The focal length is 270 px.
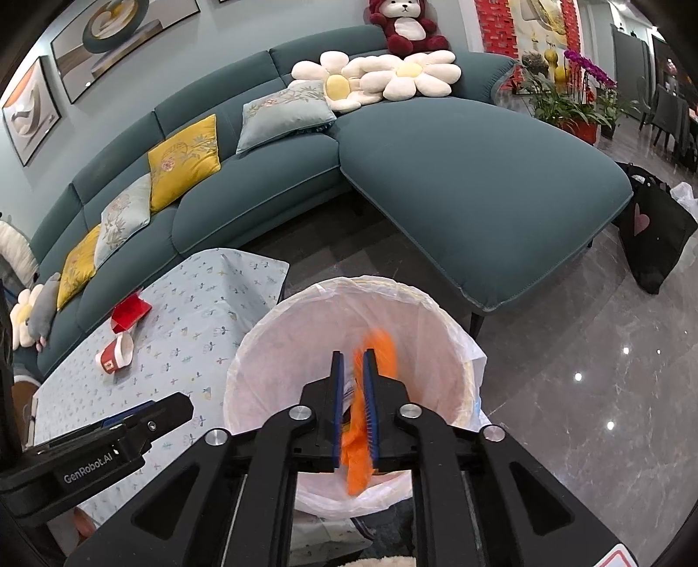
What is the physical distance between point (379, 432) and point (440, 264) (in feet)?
1.553

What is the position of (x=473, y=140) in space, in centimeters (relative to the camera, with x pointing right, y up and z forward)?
(32.7, 40.8, 58.5)

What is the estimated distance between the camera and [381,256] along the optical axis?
988mm

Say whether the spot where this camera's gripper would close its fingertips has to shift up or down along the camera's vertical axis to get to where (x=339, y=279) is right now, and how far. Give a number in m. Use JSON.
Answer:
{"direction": "up", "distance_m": 0.052}

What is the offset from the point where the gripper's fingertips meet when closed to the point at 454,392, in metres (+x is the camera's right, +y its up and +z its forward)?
(0.102, -0.061, 0.113)

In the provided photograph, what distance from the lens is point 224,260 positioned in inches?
18.85

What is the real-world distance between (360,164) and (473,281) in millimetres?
507

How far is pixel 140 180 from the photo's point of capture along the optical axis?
974 millimetres

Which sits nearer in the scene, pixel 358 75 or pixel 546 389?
pixel 546 389

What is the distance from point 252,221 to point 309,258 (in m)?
0.282

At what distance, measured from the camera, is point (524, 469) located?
5.0 cm

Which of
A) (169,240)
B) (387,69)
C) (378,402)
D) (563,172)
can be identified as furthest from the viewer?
(387,69)

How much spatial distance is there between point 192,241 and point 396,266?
0.736m

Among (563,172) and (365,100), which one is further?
(365,100)

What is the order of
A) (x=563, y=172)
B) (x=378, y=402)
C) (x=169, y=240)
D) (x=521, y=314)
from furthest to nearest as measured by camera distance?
(x=169, y=240)
(x=521, y=314)
(x=563, y=172)
(x=378, y=402)

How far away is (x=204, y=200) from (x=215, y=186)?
7.1 centimetres

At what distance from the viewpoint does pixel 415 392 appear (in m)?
0.382

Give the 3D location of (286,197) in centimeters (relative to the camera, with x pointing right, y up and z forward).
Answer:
(-22.6, 33.8, 89.8)

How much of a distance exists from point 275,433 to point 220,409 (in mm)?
262

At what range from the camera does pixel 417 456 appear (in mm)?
64

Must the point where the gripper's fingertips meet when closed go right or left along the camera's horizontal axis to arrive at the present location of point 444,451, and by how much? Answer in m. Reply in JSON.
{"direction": "right", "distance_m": 0.024}

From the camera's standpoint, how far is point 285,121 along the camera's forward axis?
0.885 metres

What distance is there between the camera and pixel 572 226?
1.330 ft

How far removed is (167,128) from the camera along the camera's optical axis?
3.300ft

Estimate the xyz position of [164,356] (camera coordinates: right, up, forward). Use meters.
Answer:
(-0.299, -0.102, 0.352)

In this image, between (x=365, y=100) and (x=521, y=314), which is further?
(x=365, y=100)

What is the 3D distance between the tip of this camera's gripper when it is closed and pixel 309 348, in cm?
23.9
